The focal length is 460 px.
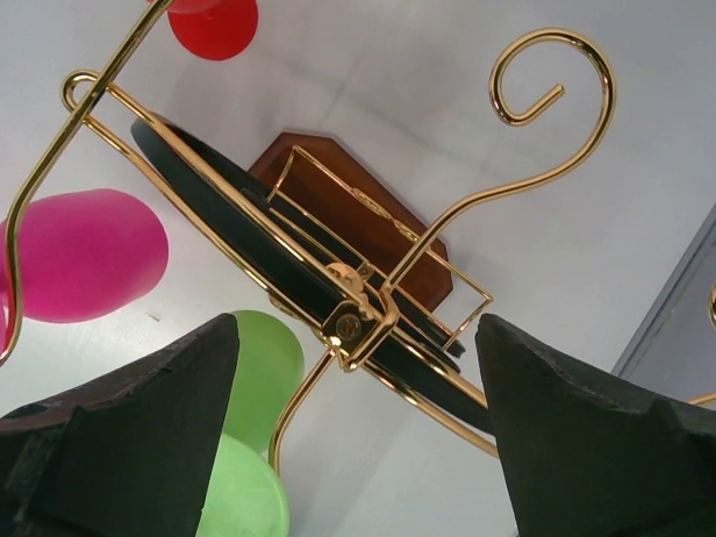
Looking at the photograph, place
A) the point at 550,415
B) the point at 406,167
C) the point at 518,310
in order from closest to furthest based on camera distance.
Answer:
1. the point at 550,415
2. the point at 406,167
3. the point at 518,310

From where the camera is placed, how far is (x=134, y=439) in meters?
0.081

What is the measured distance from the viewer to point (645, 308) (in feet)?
1.581

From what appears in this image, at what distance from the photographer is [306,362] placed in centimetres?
45.4

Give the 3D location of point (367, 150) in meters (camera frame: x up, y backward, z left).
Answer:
(0.110, -0.423, -0.009)

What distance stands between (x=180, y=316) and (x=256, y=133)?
0.187 meters

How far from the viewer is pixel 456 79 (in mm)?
419

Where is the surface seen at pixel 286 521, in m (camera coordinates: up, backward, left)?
(-0.096, -0.171, 0.027)

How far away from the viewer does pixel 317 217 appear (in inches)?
16.48

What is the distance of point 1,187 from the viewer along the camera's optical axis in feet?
1.305

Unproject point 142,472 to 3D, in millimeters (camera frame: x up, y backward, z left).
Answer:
(-38, -84, 40)

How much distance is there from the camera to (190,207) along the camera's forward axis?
6.13 inches

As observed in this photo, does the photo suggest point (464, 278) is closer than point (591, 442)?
No

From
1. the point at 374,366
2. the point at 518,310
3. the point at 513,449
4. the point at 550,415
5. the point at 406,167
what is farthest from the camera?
the point at 518,310

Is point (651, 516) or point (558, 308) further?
point (558, 308)

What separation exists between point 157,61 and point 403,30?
0.716ft

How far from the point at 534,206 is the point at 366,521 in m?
0.380

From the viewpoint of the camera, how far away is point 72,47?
383 mm

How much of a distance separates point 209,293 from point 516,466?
1.206 feet

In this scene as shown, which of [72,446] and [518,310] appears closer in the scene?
[72,446]

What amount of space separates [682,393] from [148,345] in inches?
21.16

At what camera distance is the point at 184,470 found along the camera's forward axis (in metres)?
0.104

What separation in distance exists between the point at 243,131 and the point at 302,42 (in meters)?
0.095
